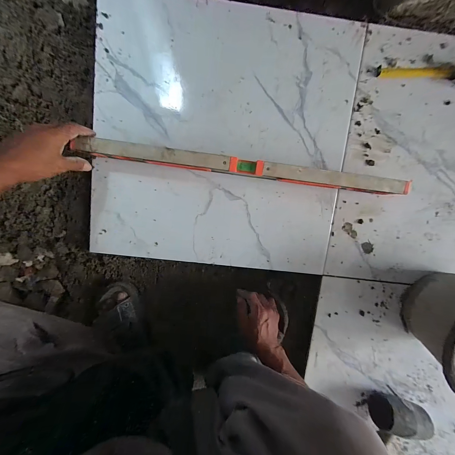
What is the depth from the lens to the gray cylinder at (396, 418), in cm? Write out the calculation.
Opposite edges: (366, 403), (434, 432)
Real size parallel to the image plane: about 16.4 cm
Size in pixels = sqrt((434 - 366)^2 + (432 - 403)^2) = 74 px
Focal length: about 220 px
Distance from the camera = focal length * real size / size in pixels = 220 * 16.4 / 74 = 48.8 cm
